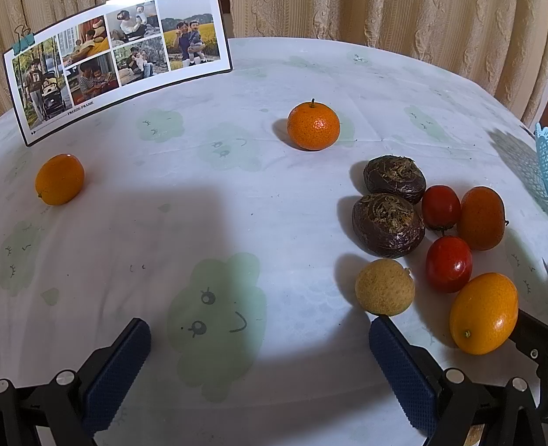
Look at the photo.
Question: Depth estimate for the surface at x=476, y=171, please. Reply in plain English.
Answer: From where the picture was taken, the surface at x=476, y=171 is about 20.0 centimeters away.

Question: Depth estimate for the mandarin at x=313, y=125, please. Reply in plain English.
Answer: From where the picture was taken, the mandarin at x=313, y=125 is about 17.7 centimeters away.

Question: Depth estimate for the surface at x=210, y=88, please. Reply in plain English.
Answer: From where the picture was taken, the surface at x=210, y=88 is about 27.7 centimeters away.

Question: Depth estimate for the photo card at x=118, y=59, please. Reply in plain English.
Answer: From where the picture was taken, the photo card at x=118, y=59 is about 24.3 centimeters away.

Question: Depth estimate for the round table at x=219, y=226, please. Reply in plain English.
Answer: From where the picture was taken, the round table at x=219, y=226 is about 14.5 centimeters away.

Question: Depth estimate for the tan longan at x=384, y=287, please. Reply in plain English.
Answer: From where the picture was taken, the tan longan at x=384, y=287 is about 10.3 centimeters away.

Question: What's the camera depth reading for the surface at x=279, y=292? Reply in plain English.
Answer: The z-distance from the camera to the surface at x=279, y=292 is 12.1 centimeters.

